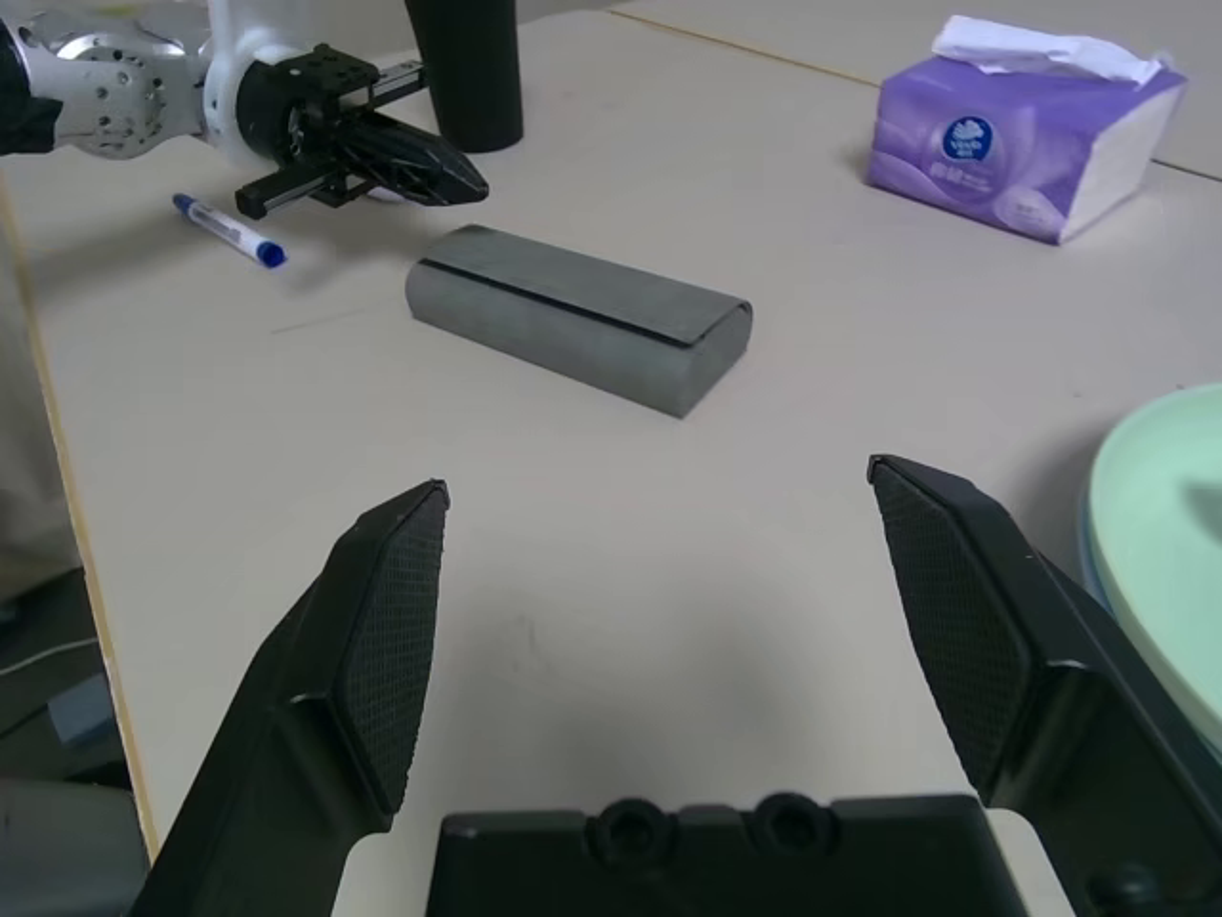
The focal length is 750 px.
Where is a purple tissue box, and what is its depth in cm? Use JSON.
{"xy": [1033, 153], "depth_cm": 37.0}
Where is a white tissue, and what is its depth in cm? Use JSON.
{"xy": [999, 48], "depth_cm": 39.8}
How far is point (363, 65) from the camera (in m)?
0.350
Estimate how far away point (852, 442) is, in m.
0.287
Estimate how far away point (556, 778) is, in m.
0.196
